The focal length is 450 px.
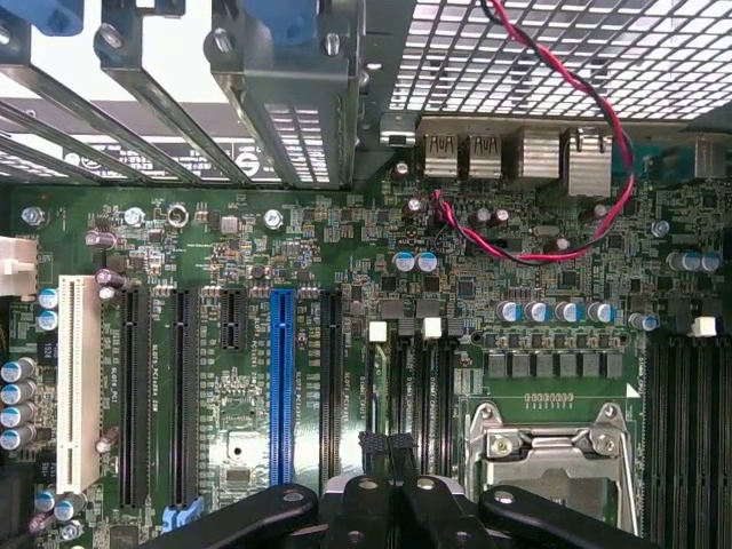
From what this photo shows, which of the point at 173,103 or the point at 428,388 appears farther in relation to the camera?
the point at 428,388

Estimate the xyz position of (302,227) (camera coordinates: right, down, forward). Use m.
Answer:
(-0.027, -0.023, 0.195)

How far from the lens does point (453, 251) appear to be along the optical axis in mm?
198

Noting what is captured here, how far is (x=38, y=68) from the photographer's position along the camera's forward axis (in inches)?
3.45

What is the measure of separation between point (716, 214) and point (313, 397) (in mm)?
201

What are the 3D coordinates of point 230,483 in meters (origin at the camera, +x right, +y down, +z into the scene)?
(-0.058, 0.088, 0.194)

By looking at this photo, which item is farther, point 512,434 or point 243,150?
point 512,434

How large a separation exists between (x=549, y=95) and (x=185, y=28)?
11.1 centimetres

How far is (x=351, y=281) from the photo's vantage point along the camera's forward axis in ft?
0.644

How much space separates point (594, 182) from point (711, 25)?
0.072m

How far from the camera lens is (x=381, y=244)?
0.197 metres

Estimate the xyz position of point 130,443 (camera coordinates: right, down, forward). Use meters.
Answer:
(-0.098, 0.068, 0.186)

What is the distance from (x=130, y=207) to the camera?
0.630 feet

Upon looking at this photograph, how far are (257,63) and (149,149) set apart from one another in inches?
2.92

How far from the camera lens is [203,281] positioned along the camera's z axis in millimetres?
193

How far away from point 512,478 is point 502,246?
0.325 ft

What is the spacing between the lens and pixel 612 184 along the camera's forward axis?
20.1 cm

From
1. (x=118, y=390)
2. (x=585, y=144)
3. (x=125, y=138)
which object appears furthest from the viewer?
(x=118, y=390)

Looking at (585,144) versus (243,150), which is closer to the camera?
(243,150)

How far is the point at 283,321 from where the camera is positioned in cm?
18.9

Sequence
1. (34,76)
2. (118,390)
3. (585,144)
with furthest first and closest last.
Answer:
(118,390) > (585,144) > (34,76)

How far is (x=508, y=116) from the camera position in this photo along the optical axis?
16.2 centimetres

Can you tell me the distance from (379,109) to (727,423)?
0.207 m
